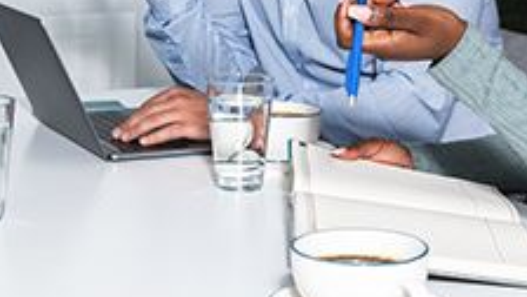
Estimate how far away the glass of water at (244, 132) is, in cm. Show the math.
Opposite edges: (240, 73), (240, 191)
Physical size ≈ 13.7 cm
Apparent size = 191 − 73 = 118 px
Focal length ≈ 1280 px
Depth = focal length × physical size / apparent size = 1280 × 13.7 / 118 = 148.6 cm
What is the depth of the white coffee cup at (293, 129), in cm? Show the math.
Opposite edges: (282, 101), (282, 162)
Physical size ≈ 7.5 cm
Apparent size = 162 − 101 = 61 px
Depth = focal length × physical size / apparent size = 1280 × 7.5 / 61 = 157.4 cm
